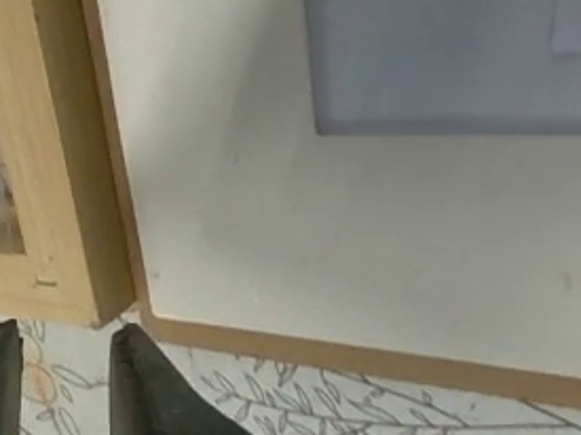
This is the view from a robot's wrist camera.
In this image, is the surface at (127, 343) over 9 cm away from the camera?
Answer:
yes
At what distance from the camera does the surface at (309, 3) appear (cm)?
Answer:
14 cm
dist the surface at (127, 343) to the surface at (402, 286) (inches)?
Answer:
2 in
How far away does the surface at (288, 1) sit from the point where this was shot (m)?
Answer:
0.15 m
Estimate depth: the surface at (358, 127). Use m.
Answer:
0.15 m
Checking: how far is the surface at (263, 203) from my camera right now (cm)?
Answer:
16 cm
